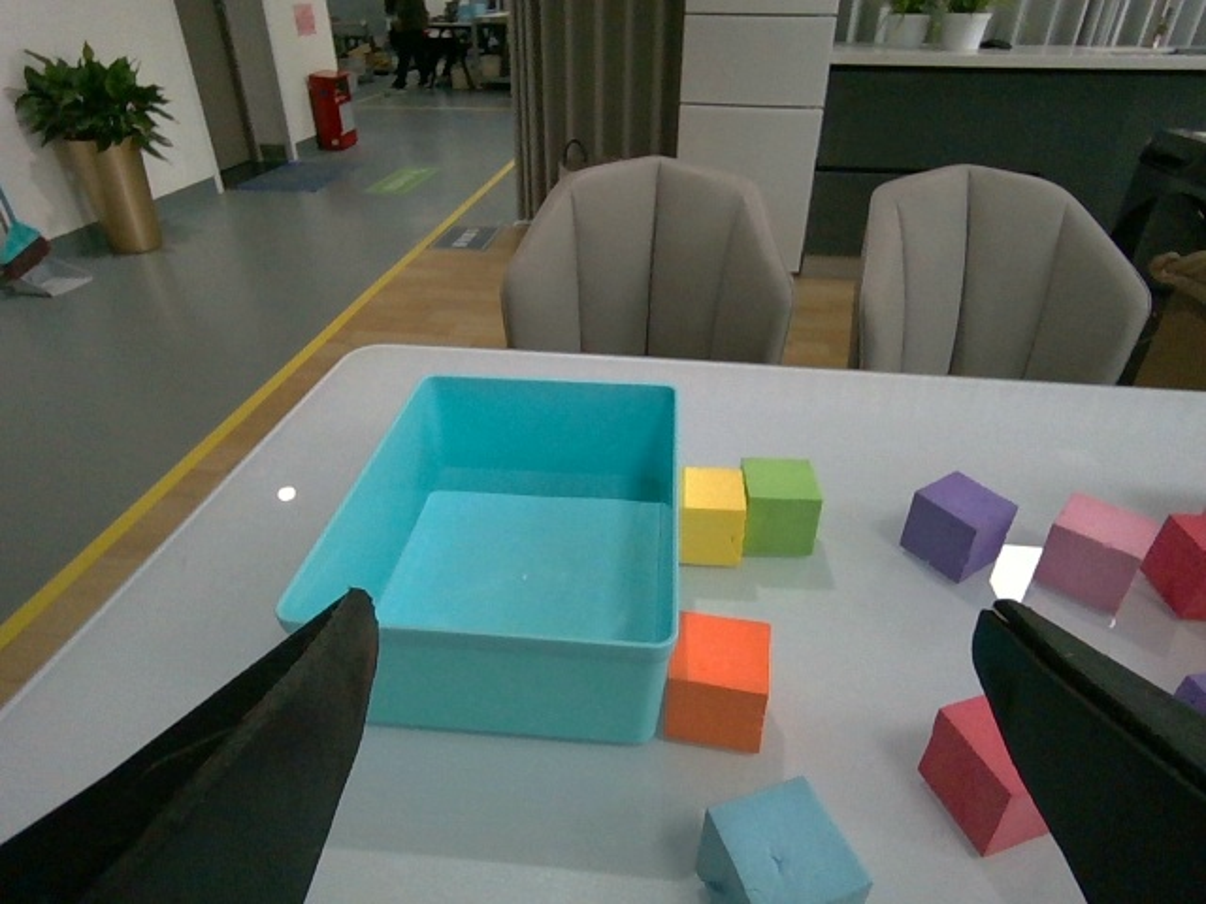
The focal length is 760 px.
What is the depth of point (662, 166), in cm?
105.9
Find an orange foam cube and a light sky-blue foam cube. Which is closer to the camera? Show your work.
Orange foam cube: pixel (720, 678), depth ≈ 45.2 cm
Light sky-blue foam cube: pixel (784, 850), depth ≈ 36.2 cm
Depths: 36.2 < 45.2
Answer: light sky-blue foam cube
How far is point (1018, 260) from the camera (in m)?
1.087
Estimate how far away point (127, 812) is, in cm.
6.2
